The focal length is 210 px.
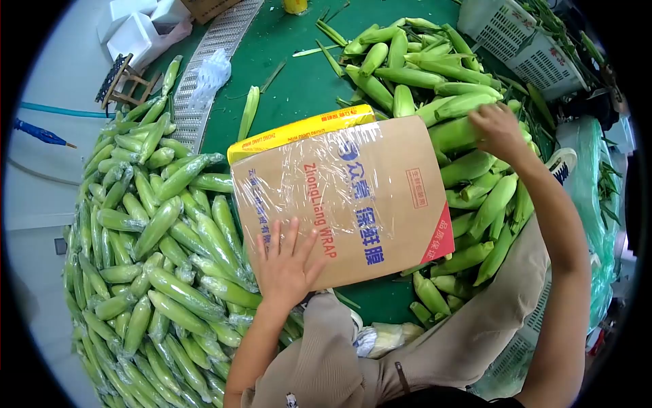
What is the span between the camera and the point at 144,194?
0.483m

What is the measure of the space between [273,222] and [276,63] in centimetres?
58.5

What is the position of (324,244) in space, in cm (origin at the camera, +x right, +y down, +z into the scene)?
(0.2, 7.8, 39.8)

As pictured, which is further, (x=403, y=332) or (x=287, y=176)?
(x=403, y=332)

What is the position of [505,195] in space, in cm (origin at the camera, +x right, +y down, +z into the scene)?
(48.1, -2.3, 39.6)

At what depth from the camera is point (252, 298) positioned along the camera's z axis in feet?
1.604

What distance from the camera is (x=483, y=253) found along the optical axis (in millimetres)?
430

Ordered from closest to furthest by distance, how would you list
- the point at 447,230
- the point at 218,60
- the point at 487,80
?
1. the point at 447,230
2. the point at 487,80
3. the point at 218,60

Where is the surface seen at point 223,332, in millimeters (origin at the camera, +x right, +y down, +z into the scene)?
(-282, 361, 458)

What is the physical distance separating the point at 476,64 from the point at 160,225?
113.0cm

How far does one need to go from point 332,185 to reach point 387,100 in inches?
13.77

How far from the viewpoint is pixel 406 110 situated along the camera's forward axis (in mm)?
470

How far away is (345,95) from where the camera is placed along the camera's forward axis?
0.592 m

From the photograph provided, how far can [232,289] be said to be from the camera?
1.528 ft

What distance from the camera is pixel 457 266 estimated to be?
472 mm

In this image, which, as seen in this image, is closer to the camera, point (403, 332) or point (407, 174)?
point (407, 174)

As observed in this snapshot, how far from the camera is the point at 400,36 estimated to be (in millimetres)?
506

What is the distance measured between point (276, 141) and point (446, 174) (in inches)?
17.32

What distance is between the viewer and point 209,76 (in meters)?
0.549

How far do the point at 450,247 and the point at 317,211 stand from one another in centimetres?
28.8

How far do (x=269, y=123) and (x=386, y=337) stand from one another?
73.1cm

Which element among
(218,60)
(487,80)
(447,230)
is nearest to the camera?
(447,230)

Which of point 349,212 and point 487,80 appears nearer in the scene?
point 349,212
